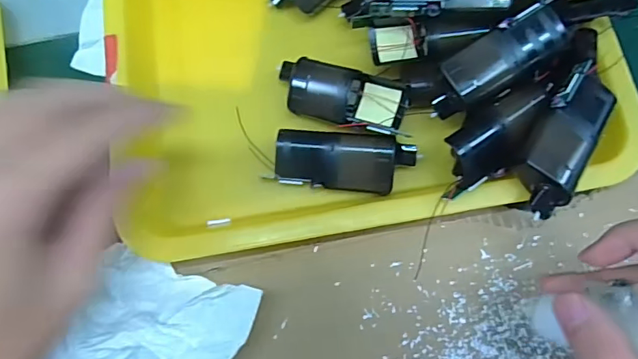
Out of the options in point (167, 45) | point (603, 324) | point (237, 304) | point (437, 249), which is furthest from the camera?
point (167, 45)

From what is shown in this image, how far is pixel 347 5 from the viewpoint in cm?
34.0

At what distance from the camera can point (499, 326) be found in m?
0.286

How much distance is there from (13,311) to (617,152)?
324 millimetres

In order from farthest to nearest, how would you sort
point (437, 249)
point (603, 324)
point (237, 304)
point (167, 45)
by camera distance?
point (167, 45) > point (437, 249) > point (237, 304) > point (603, 324)

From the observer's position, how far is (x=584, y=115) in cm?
26.9

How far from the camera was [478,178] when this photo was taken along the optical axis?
0.901 ft

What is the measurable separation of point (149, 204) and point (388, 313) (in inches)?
6.44

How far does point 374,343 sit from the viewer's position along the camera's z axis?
290 mm

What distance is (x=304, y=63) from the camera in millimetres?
316

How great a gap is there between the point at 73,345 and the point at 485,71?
28.0 centimetres

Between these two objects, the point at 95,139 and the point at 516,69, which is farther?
the point at 516,69

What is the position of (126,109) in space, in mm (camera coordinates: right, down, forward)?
(-85, -31, 216)

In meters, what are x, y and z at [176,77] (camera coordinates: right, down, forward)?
(-0.102, -0.073, 0.347)

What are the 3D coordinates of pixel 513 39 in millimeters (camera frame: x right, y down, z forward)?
(119, -85, 285)

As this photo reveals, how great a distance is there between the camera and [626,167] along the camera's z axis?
290 mm

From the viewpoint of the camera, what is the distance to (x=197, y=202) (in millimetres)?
317

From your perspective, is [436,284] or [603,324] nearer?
[603,324]

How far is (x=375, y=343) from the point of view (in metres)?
0.290

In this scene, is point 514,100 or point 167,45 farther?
point 167,45

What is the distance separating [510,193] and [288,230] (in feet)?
0.459

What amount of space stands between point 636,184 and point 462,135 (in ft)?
0.452

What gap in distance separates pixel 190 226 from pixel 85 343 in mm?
85
